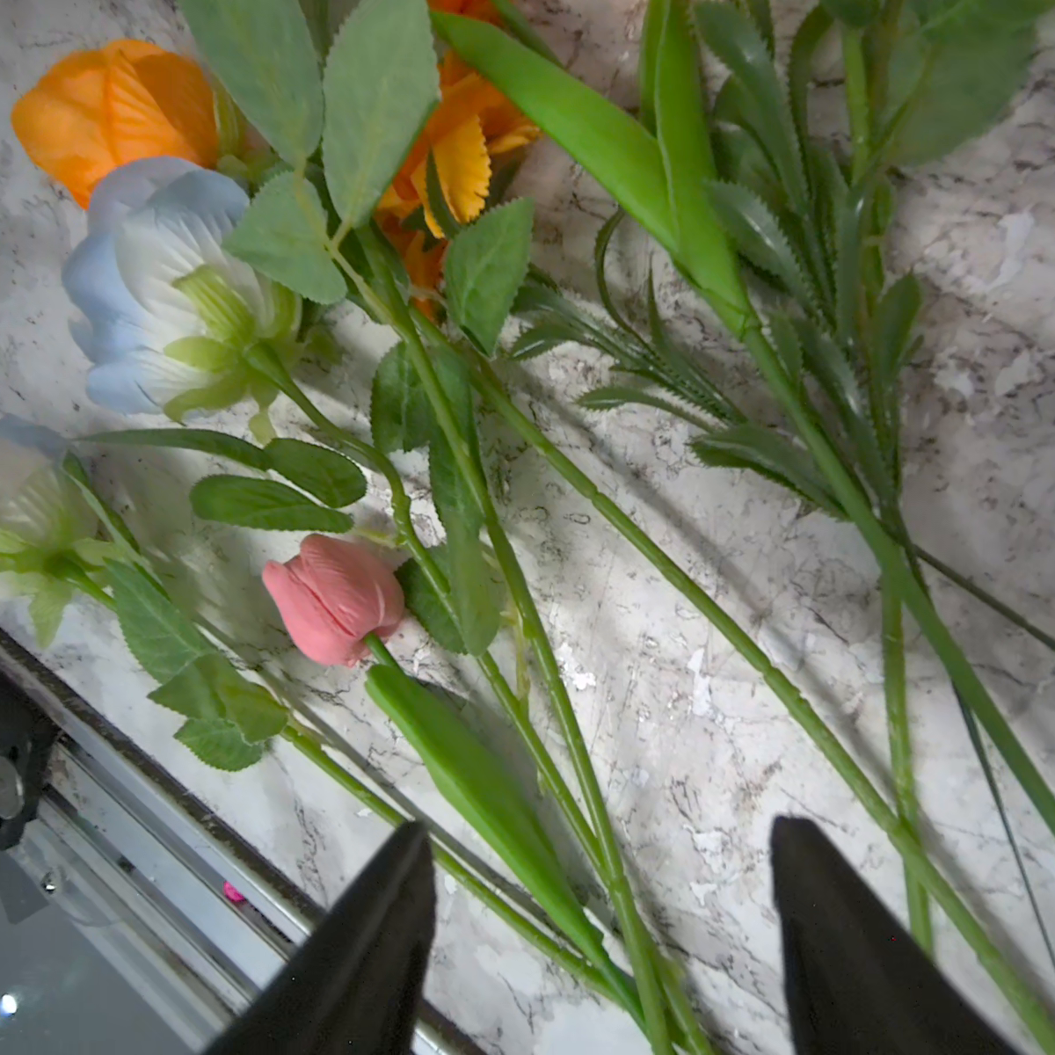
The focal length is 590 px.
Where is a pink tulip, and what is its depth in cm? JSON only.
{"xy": [335, 591], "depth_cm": 19.3}
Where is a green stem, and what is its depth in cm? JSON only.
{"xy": [880, 811], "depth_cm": 15.7}
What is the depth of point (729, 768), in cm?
18.3
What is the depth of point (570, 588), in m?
0.20
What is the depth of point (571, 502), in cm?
19.7
